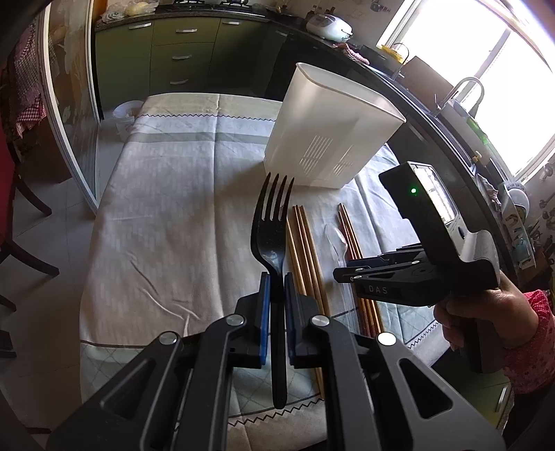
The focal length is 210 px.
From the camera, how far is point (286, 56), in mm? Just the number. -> 1112
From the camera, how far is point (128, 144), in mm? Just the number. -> 243
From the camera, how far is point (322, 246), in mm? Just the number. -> 267
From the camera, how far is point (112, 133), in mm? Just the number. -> 1051
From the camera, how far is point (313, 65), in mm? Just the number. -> 997
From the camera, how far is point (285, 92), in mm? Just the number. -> 1287
